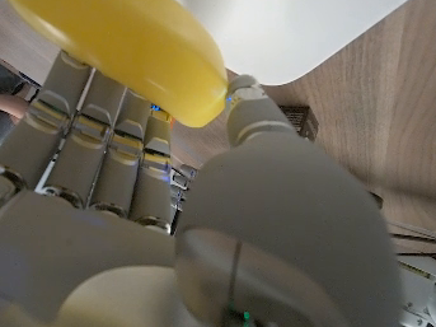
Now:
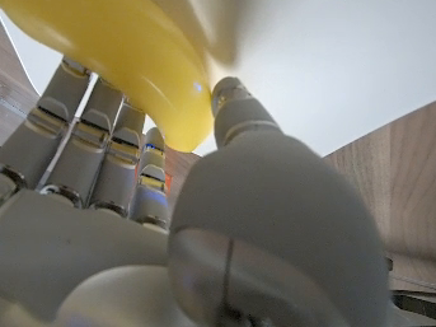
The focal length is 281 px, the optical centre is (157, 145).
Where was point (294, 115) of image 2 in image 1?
[311, 0]
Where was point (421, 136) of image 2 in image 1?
[432, 38]
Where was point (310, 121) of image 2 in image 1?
[326, 8]
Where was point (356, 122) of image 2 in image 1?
[371, 7]
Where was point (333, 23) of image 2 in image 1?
out of view
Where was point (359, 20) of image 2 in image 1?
out of view
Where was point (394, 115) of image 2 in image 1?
out of view
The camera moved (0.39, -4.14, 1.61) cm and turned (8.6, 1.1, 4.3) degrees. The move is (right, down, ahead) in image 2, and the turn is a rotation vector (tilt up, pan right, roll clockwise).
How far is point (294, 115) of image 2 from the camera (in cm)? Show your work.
Same point in image 1: (311, 0)
Lens distortion: small, but non-square pixels can throw off triangulation
Estimated depth ≈ 15.4 cm
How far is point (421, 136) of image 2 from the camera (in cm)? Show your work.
Same point in image 1: (432, 38)
Lens distortion: small, but non-square pixels can throw off triangulation
Estimated depth ≈ 16.8 cm
